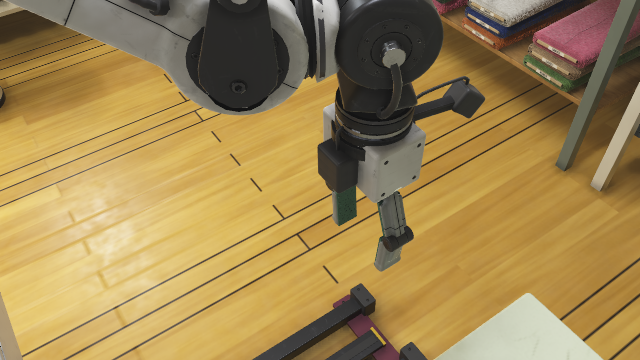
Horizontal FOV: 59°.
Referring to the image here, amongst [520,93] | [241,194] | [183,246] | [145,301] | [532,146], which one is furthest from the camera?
[520,93]

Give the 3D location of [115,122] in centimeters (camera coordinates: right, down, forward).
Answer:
(-79.3, -22.3, 217.4)

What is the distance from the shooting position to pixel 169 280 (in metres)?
1.669

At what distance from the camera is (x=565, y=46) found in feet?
5.789

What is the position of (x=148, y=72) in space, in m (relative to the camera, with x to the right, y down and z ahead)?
(-0.733, -0.460, 2.396)

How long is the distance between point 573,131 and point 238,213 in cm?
112.8

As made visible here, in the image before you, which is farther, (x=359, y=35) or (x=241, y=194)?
(x=241, y=194)

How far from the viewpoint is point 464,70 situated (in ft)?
7.732

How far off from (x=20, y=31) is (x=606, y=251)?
8.648 feet

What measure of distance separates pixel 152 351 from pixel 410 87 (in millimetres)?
1329

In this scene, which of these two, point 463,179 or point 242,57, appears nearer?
point 242,57

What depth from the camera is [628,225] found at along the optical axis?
5.819ft

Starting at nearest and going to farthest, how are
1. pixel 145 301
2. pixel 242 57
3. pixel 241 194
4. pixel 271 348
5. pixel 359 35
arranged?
pixel 242 57
pixel 359 35
pixel 271 348
pixel 145 301
pixel 241 194

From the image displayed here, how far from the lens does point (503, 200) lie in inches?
73.10

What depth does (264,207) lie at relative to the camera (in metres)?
1.858

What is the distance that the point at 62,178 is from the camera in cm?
197.1

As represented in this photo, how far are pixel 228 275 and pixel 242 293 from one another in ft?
0.259

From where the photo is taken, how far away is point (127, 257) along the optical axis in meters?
1.730

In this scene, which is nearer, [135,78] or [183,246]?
[183,246]

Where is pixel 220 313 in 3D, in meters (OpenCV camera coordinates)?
(-0.282, 0.379, 1.589)

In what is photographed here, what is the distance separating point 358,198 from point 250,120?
571mm

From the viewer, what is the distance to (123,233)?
5.892ft

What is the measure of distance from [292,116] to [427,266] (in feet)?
2.712
